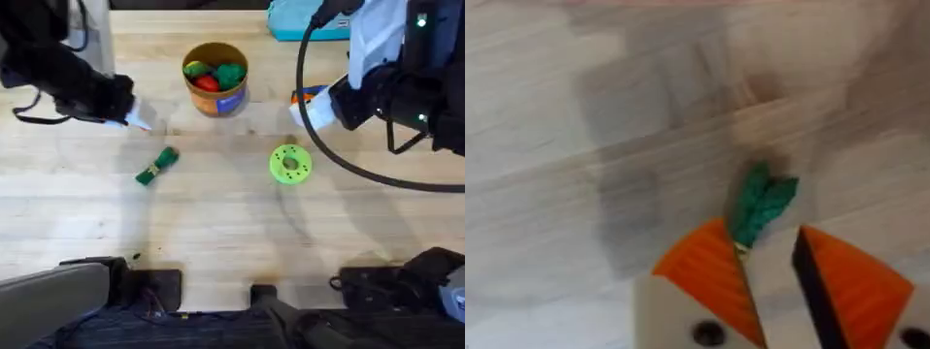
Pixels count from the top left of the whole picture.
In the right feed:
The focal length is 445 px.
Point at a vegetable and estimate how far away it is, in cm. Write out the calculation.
Pixel: (762, 205)
Opposite edges: (734, 196), (777, 218)
Size in the image = sqrt((777 - 734)**2 + (218 - 196)**2) = 48 px
Actual size ~ 3.2 cm
Depth = focal length * actual size / size in the image = 445 * 3.2 / 48 = 29.7 cm
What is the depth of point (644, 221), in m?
0.299
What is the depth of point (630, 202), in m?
0.293
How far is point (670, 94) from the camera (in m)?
0.271
